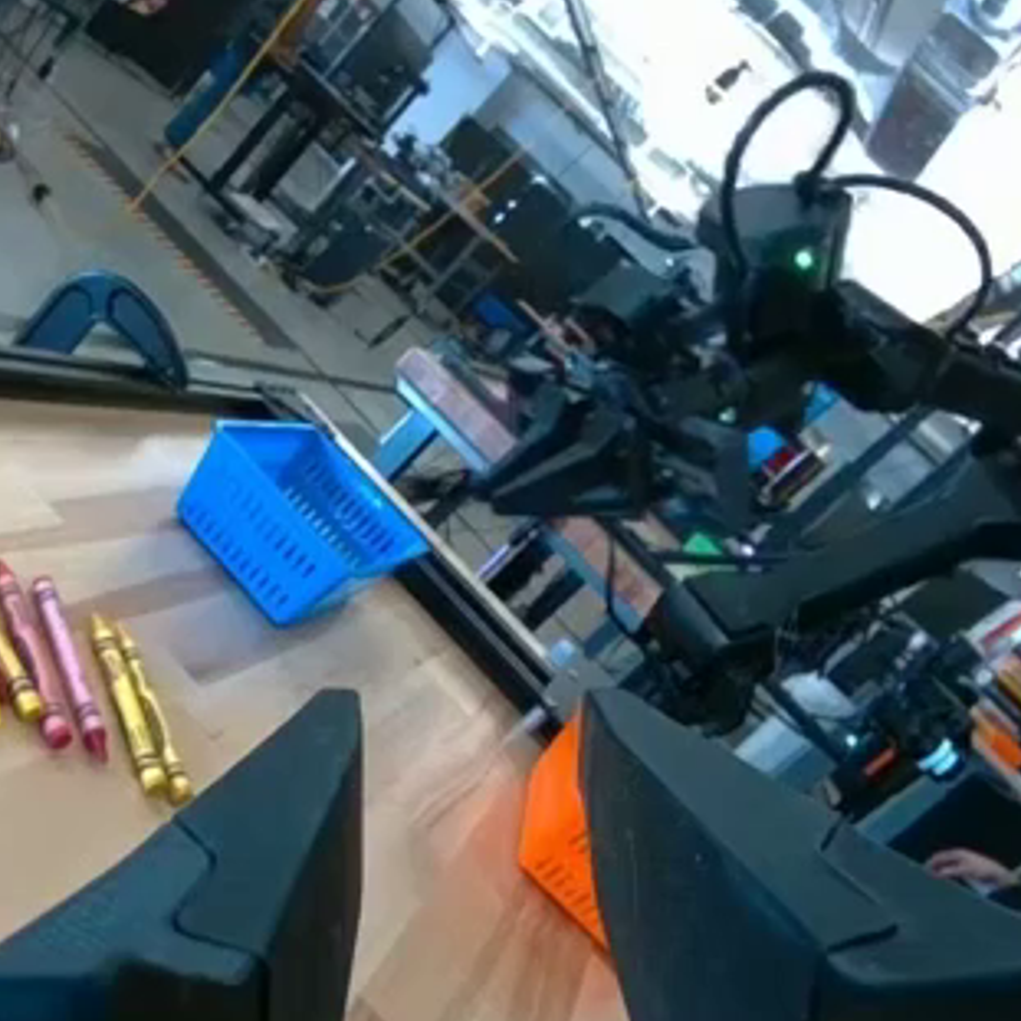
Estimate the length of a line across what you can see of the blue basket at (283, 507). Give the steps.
Real size ≈ 10.8 cm
Opposite edges: (215, 431), (356, 587)
Apparent size = √((356 − 215)² + (587 − 431)²) = 210 px
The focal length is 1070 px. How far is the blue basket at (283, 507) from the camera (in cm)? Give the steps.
Distance from the camera = focal length × real size ÷ apparent size = 1070 × 10.8 ÷ 210 = 55.0 cm
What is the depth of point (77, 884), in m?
0.328
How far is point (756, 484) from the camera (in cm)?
52.7
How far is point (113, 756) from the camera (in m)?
0.387
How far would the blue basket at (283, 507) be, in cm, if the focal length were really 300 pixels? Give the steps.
Distance from the camera = focal length × real size ÷ apparent size = 300 × 10.8 ÷ 210 = 15.4 cm
